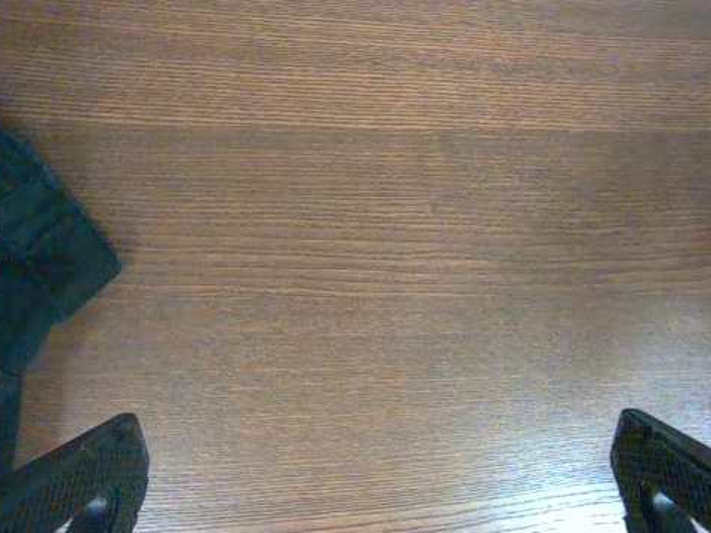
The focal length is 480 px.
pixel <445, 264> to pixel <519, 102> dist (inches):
4.4
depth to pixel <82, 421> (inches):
11.6
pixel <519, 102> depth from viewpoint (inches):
11.7
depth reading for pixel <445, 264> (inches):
11.8
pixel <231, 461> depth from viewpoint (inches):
11.8
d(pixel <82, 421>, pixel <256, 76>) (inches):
9.1
